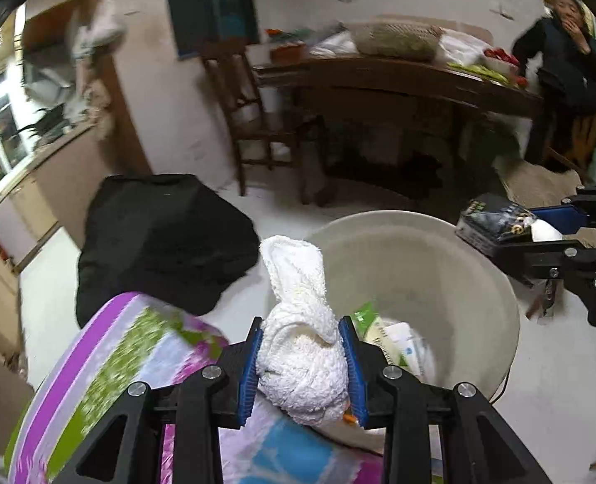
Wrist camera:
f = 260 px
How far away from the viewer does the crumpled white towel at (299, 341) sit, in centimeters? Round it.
Around 9 centimeters.
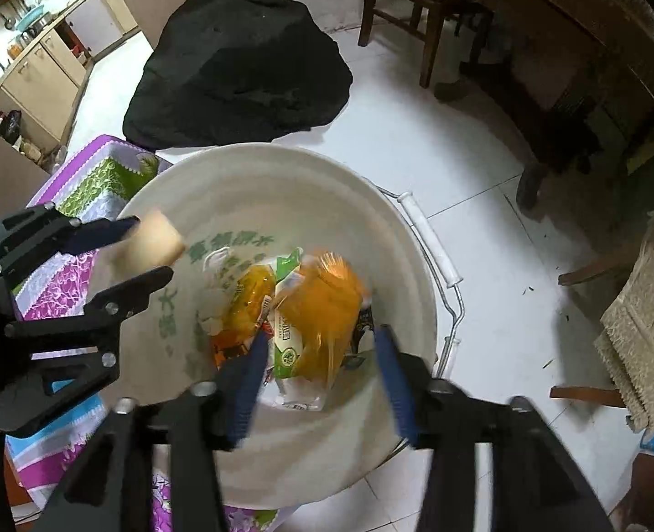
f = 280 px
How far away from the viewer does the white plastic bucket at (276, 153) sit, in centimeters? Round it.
Around 16 centimeters.
